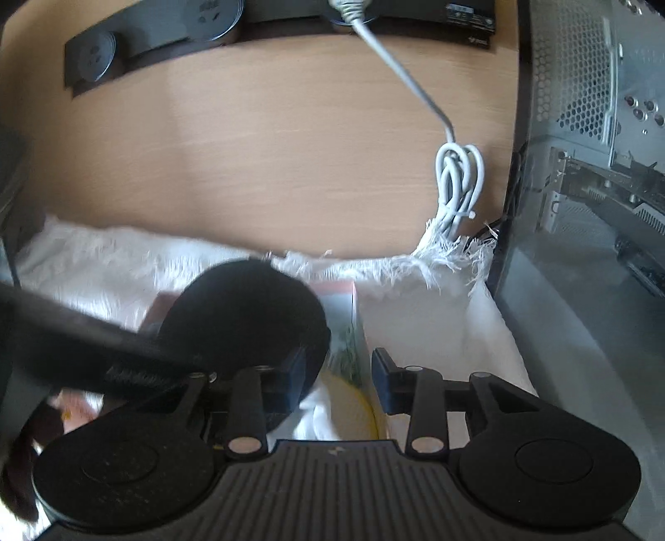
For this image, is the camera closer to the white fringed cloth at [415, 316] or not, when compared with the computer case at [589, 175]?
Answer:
No
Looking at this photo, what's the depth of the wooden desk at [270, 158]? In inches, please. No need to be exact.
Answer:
11in
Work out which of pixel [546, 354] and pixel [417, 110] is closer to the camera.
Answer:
Pixel [546, 354]
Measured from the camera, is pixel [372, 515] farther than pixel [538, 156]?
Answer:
No
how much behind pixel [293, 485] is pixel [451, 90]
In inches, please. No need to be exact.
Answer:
8in
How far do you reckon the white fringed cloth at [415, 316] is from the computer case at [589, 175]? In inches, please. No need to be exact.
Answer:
9in
